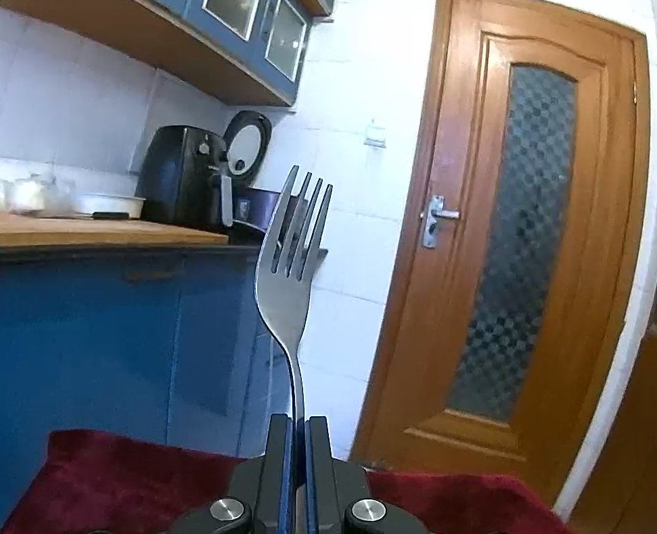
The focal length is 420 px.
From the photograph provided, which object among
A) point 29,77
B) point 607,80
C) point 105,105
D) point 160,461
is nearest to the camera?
point 160,461

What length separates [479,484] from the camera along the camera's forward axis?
452 millimetres

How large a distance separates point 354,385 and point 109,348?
104.7 cm

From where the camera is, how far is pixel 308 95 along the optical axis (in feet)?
5.04

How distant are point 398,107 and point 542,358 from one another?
1.02m

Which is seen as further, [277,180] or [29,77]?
[277,180]

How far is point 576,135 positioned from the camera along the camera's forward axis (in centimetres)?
123.8

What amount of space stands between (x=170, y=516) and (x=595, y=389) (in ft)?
4.76

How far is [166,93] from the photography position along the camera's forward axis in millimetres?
1271

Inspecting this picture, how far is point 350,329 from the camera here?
1.52 metres

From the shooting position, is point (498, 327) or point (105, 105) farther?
point (498, 327)

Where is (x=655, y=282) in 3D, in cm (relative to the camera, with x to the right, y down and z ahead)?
(110.4, 1.0, 109.3)

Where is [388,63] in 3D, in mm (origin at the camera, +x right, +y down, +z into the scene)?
(232, -777, 1445)

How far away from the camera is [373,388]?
1471 millimetres

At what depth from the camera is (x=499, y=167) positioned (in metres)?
1.33

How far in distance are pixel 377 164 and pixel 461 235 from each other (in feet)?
1.27

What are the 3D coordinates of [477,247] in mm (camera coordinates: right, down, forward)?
(503, -75, 1354)

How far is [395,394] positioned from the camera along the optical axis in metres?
1.44

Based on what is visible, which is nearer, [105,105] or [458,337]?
[105,105]

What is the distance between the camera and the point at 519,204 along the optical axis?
1.31 m

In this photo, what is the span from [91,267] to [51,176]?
1.751 feet

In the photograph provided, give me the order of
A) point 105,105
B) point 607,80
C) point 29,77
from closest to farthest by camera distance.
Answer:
1. point 29,77
2. point 105,105
3. point 607,80

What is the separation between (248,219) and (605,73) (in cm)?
142.6
